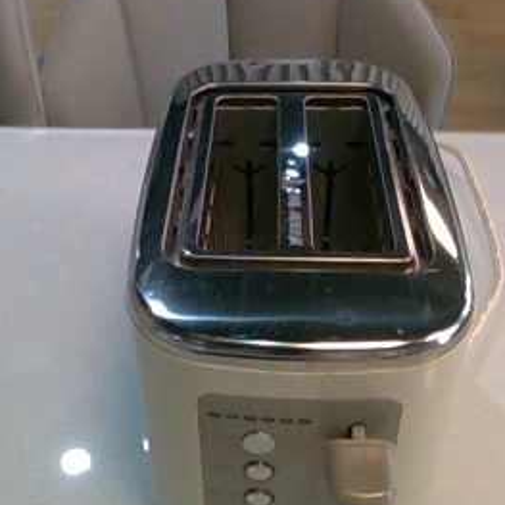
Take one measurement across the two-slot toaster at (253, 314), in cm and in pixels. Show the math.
True size ≈ 14.0 cm
Opposite edges: (133, 314), (473, 314)
Size in pixels = 473 - 133 = 340 px
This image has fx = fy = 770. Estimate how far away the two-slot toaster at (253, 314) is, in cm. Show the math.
Distance = focal length · true size / size in pixels = 770 · 14.0 / 340 = 31.7 cm
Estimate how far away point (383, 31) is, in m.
0.923
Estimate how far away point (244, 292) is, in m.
0.316
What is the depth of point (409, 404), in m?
0.308
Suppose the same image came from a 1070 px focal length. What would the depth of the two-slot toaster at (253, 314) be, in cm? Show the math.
Distance = focal length · true size / size in pixels = 1070 · 14.0 / 340 = 44.1 cm
